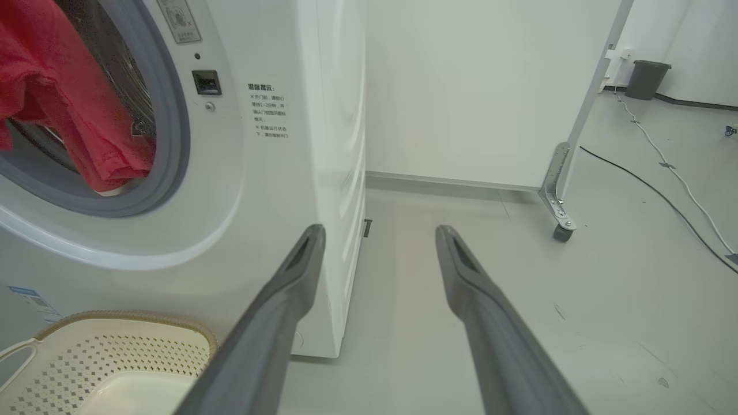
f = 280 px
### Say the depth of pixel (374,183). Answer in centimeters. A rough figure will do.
Looks like 103cm.

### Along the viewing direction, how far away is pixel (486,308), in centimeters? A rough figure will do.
Maybe 8cm.

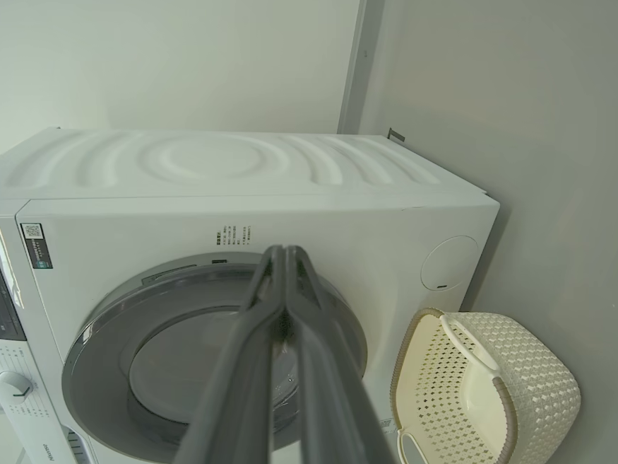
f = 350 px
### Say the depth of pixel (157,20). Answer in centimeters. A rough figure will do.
Looks like 78cm.

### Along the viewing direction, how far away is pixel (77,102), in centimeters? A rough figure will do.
Maybe 81cm.

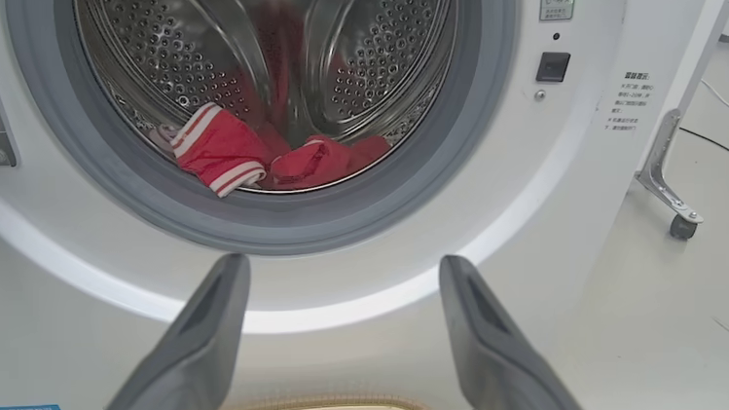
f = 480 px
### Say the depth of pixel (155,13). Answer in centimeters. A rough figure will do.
Looks like 60cm.

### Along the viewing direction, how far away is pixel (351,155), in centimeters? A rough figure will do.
Maybe 45cm.

